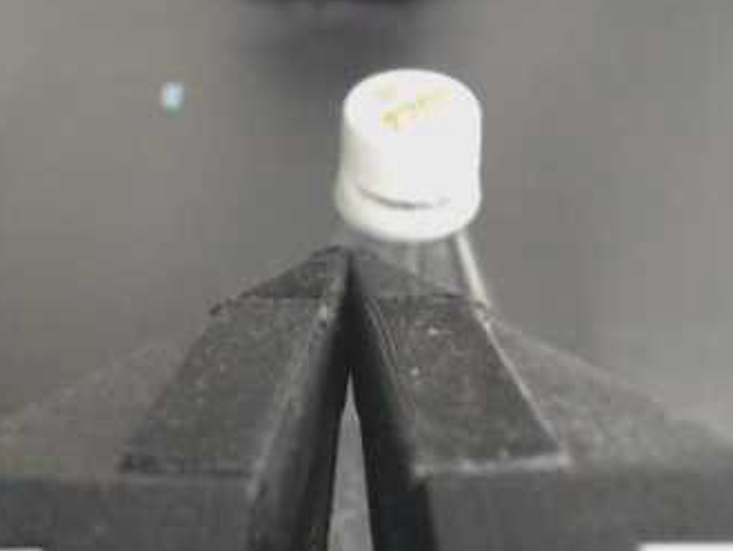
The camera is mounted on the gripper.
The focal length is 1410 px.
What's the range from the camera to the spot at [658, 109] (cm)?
58.5cm.

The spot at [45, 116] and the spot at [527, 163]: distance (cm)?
19.6cm.

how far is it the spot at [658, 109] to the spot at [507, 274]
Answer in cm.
13.9cm.

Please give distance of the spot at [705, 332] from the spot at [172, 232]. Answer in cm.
18.8cm.

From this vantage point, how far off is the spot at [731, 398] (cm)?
43.8cm.

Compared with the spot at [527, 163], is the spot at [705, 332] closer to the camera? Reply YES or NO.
YES.

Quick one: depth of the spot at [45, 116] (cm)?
57.3cm.

